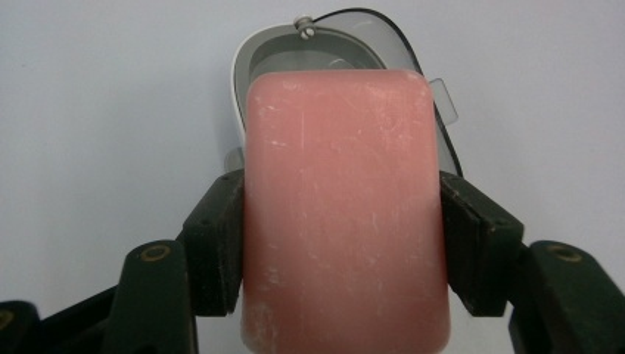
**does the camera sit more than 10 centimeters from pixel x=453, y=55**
yes

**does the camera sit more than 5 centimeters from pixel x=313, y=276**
yes

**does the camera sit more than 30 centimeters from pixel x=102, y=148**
no

